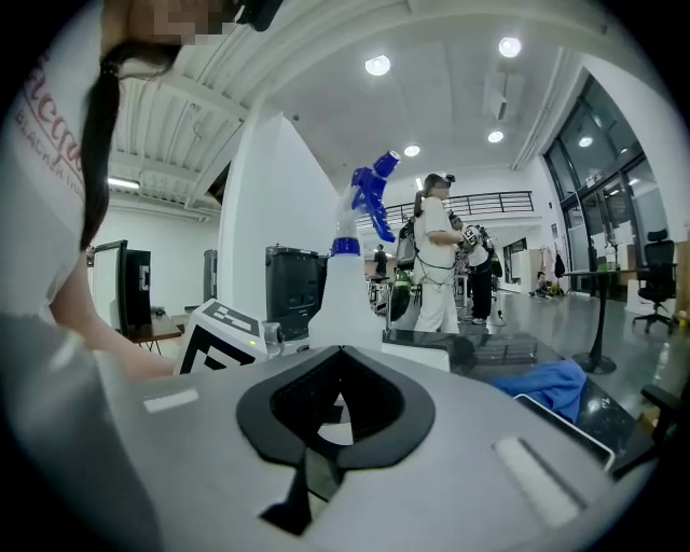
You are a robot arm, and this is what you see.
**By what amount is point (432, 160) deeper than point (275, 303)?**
~3.75 meters

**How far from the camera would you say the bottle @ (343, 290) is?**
~0.16 meters

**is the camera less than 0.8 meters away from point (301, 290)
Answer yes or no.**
no

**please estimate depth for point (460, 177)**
~4.83 meters

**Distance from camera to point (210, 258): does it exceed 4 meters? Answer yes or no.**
no

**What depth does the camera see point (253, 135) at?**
~0.89 meters

